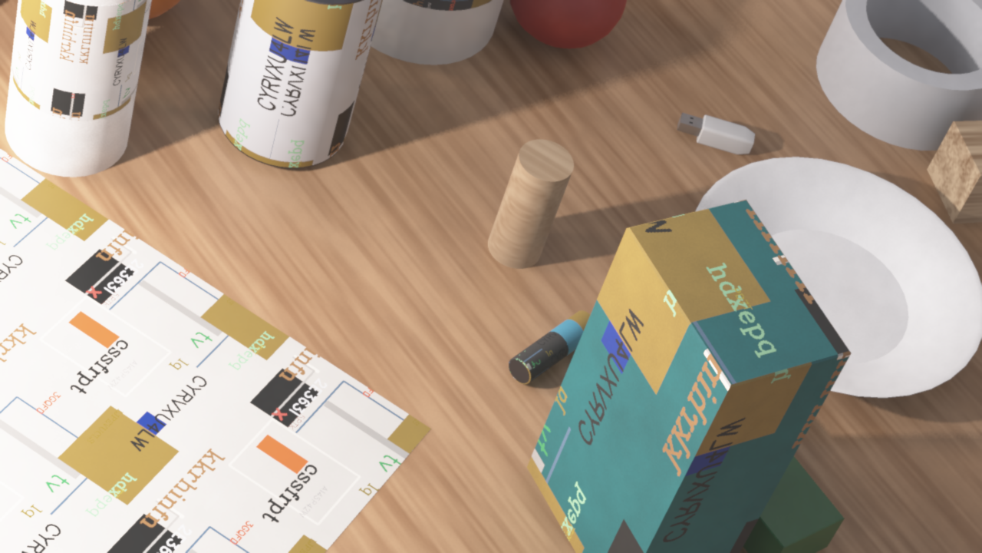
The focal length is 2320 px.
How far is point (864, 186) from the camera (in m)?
1.226
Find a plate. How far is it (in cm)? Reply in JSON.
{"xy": [868, 269], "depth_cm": 120.8}
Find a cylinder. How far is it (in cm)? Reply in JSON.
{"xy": [530, 203], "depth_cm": 112.1}
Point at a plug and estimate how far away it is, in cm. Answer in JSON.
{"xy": [717, 133], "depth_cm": 123.7}
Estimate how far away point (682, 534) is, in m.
0.999
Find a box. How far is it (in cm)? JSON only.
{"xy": [686, 389], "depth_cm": 93.8}
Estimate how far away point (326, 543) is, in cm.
102.5
